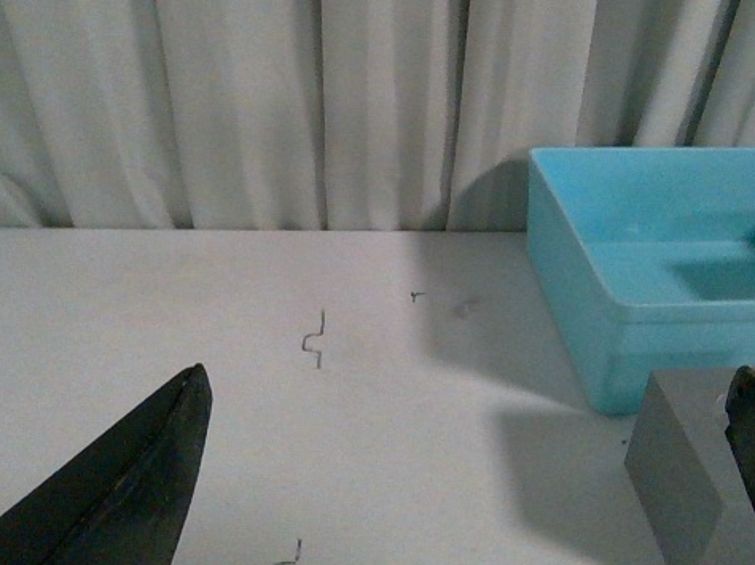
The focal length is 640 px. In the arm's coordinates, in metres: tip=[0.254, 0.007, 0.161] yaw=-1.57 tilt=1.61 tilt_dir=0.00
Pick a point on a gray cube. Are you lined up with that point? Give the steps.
Gray cube: at (665, 460)
Where the gripper would land, going straight down: below the image
Offset right in the image ~ 0.146 m
Offset up in the image ~ 0.168 m
Image right, in the arm's axes = (cos(yaw), sin(yaw)) = (cos(-1.57), sin(-1.57)) = (0.001, -1.000)
Image up, in the arm's axes = (-sin(yaw), cos(yaw)) = (1.000, 0.001)
Move = offset right * image right + offset up * image up = 0.146 * (0.001, -1.000) + 0.168 * (1.000, 0.001) = (0.168, -0.146) m
Target = tip + move = (0.254, 0.007) + (0.168, -0.146) = (0.422, -0.139) m
Length of the move = sqrt(0.168**2 + (-0.146)**2) = 0.223 m
Lined up (within 0.02 m)? 0.223 >= 0.02, so no
